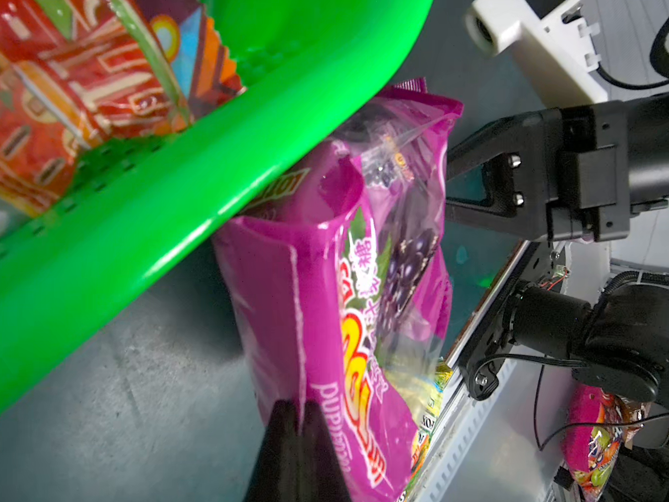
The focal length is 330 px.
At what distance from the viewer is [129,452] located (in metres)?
0.160

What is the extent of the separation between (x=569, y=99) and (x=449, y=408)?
0.940 ft

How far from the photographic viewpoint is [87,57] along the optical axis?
0.206 ft

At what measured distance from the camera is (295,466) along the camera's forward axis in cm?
7.2

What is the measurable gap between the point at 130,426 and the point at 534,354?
0.437m

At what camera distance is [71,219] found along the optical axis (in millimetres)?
59

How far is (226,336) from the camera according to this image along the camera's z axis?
181 mm

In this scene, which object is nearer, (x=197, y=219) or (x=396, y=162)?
(x=197, y=219)

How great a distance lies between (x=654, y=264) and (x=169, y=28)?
78.0cm

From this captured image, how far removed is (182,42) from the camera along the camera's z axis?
0.071 metres

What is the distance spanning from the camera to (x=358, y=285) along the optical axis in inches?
4.30

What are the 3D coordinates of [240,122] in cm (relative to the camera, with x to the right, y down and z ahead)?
(-2.2, -2.7, 7.3)

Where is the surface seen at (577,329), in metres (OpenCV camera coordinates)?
(0.231, 0.069, 0.351)

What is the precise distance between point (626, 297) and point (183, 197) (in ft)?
1.334

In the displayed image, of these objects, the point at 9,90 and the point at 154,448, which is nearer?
the point at 9,90

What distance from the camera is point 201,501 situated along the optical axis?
0.632ft

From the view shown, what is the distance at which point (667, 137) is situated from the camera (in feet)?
0.659

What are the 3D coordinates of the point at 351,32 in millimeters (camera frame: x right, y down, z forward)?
(4, -55, 88)

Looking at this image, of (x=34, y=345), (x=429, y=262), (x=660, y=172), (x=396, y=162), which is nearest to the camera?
(x=34, y=345)

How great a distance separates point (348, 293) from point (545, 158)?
0.174 m

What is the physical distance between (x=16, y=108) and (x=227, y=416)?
0.178m

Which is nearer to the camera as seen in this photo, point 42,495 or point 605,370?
point 42,495

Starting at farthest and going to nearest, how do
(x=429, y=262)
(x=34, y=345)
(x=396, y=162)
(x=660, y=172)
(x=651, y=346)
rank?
(x=651, y=346) → (x=660, y=172) → (x=429, y=262) → (x=396, y=162) → (x=34, y=345)
